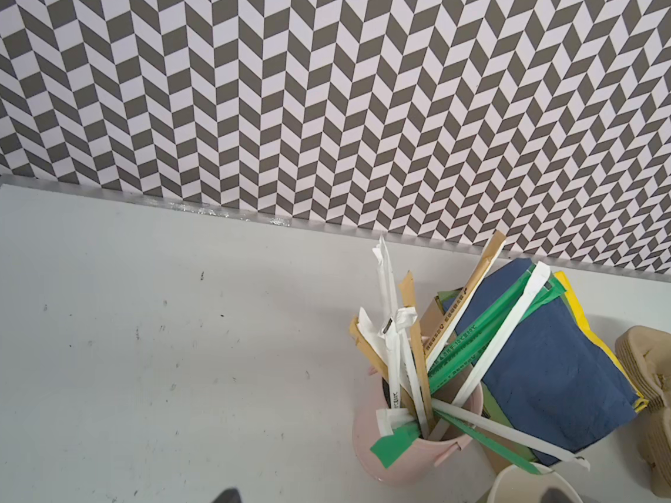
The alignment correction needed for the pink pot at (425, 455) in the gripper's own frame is 41 millimeters right and 183 millimeters down.
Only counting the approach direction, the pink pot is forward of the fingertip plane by 167 millimeters.
